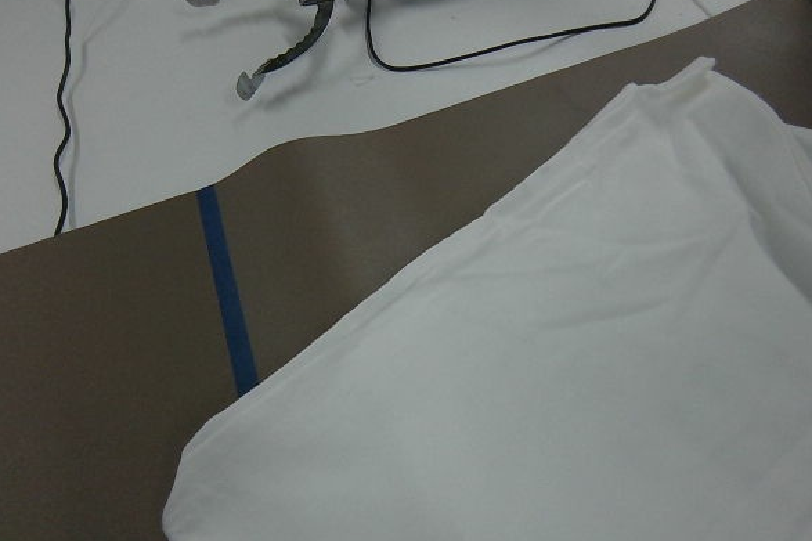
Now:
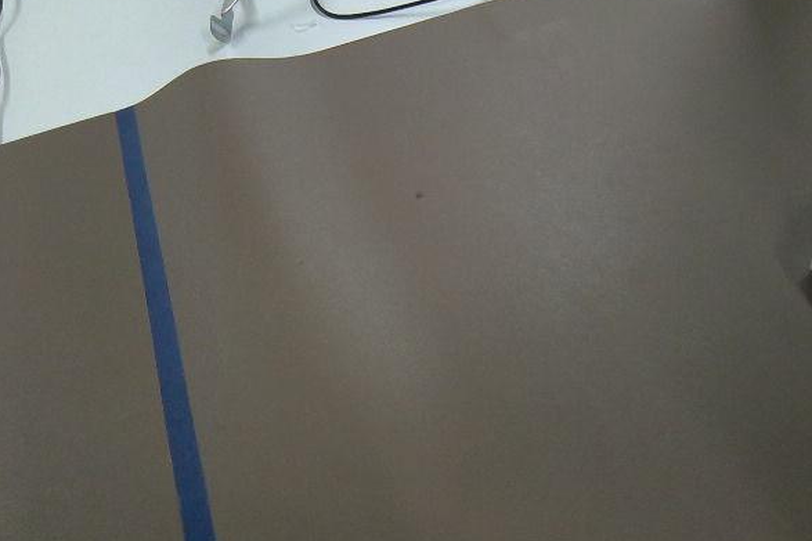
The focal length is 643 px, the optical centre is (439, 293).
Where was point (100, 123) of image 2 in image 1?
[183, 201]
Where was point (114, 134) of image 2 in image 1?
[194, 214]
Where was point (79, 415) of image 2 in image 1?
[173, 510]
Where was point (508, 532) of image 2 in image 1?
out of view
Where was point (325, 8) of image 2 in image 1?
[383, 61]
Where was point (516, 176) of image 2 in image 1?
[595, 259]
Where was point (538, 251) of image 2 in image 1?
[622, 340]
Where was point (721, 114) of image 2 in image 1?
[803, 191]
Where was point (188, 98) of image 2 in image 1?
[265, 176]
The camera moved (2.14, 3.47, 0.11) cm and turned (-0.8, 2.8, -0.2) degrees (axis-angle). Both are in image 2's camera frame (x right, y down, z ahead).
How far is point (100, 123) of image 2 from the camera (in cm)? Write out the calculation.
In image 1: (183, 201)
Lens distortion: small
Corrected for the turn = (183, 201) rotated by (0.8, -2.8, 0.2) degrees = (146, 189)
Disparity in y = 189 - 123 = 66 px
Pixels from centre = 189 - 293 = -104 px
Depth = (focal length * move down - pixels from centre * move ahead) / disparity = (643 * 3.47 - (-104) * 0.11) / 66 = (2231.21 - (-11.44)) / 66 = 2242.65 / 66 = 34.0 cm
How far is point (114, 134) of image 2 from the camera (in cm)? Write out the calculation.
In image 1: (194, 214)
Lens distortion: small
Corrected for the turn = (194, 214) rotated by (0.8, -2.8, 0.2) degrees = (157, 202)
Disparity in y = 202 - 134 = 68 px
Pixels from centre = 202 - 293 = -91 px
Depth = (focal length * move down - pixels from centre * move ahead) / disparity = (643 * 3.47 - (-91) * 0.11) / 68 = (2231.21 - (-10.01)) / 68 = 2241.22 / 68 = 33.0 cm
